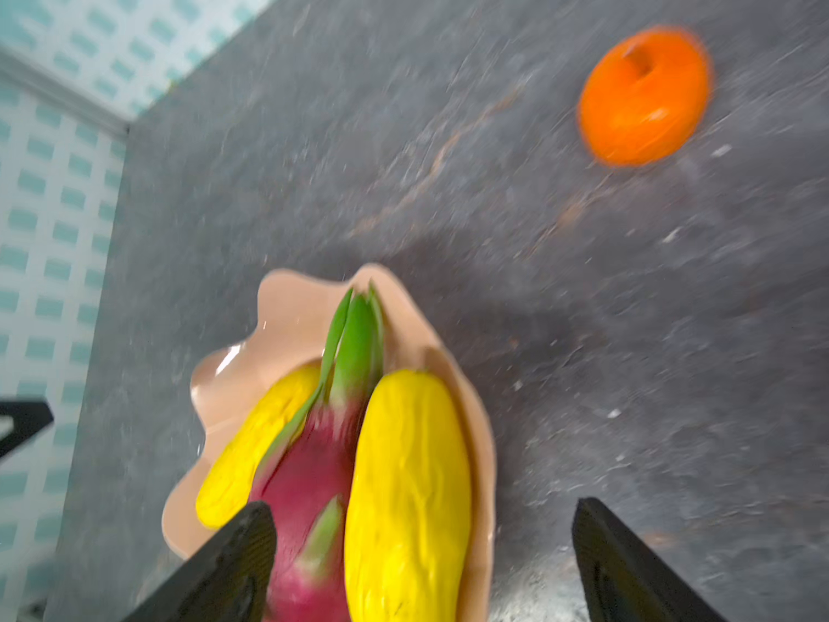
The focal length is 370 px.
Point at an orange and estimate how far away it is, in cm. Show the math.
Position in the image: (648, 90)
Opposite edges: (614, 47), (677, 149)
Size in pixels = √((677 - 614)² + (149 - 47)²) = 120 px
Real size ≈ 6.1 cm
Depth = focal length · real size / size in pixels = 370 · 6.1 / 120 = 18.8 cm
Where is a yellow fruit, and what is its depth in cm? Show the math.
Position in the image: (409, 495)
Opposite edges: (347, 511), (470, 523)
Size in pixels = √((470 - 347)² + (523 - 511)²) = 124 px
Real size ≈ 5.5 cm
Depth = focal length · real size / size in pixels = 370 · 5.5 / 124 = 16.4 cm
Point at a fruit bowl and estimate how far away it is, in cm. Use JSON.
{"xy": [237, 372], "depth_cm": 29.0}
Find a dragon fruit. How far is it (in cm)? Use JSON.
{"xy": [303, 475], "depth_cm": 19.1}
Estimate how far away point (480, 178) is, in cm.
27.0
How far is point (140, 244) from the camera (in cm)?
53.7
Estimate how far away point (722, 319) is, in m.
0.184
